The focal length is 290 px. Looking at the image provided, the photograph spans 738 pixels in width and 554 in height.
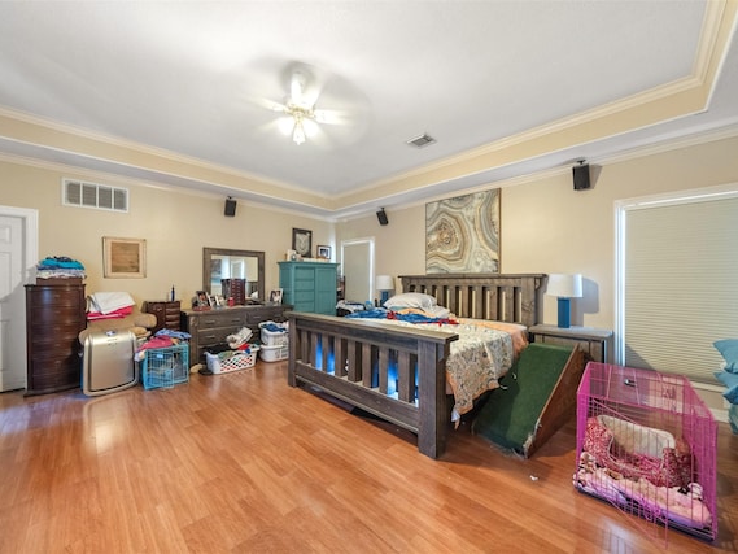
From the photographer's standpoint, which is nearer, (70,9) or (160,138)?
(70,9)

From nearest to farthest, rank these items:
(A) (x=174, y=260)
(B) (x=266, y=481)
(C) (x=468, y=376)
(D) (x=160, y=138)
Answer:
(B) (x=266, y=481), (C) (x=468, y=376), (D) (x=160, y=138), (A) (x=174, y=260)

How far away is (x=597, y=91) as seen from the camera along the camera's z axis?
241 cm

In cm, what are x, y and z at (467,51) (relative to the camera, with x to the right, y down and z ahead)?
(66, -153, 198)

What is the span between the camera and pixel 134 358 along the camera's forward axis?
129 inches

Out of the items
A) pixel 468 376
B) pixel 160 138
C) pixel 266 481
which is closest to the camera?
pixel 266 481

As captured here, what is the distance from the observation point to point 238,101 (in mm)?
2521

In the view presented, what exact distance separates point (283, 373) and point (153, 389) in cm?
142

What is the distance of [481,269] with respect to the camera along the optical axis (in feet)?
12.9

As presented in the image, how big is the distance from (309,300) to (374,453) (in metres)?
3.40

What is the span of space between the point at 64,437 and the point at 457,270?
14.2ft

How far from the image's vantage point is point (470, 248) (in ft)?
13.3

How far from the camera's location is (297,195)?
4958 millimetres

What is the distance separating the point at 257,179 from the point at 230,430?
346 centimetres

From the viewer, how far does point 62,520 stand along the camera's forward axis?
4.82 ft

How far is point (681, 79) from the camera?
2.26m

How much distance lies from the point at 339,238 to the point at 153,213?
3178 millimetres

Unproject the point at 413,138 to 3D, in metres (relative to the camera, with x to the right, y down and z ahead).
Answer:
(0.49, -1.54, 3.24)

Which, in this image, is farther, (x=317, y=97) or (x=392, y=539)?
(x=317, y=97)

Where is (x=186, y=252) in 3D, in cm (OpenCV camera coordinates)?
(-271, -36, 428)

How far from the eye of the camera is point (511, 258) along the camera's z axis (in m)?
3.72

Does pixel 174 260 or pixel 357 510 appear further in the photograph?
pixel 174 260

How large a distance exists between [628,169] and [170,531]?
179 inches
